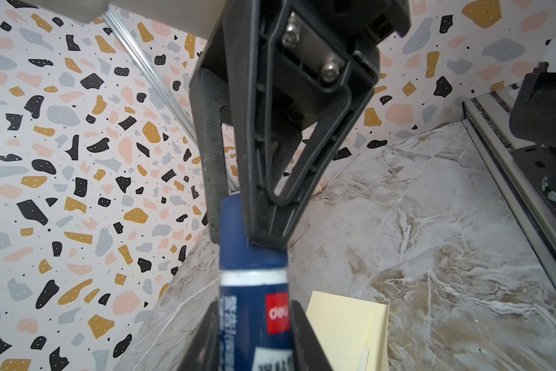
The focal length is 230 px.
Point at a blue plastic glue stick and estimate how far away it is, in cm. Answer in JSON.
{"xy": [254, 342], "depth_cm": 6.6}
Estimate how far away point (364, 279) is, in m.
0.335
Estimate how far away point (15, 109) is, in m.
0.489
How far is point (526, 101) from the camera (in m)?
0.236
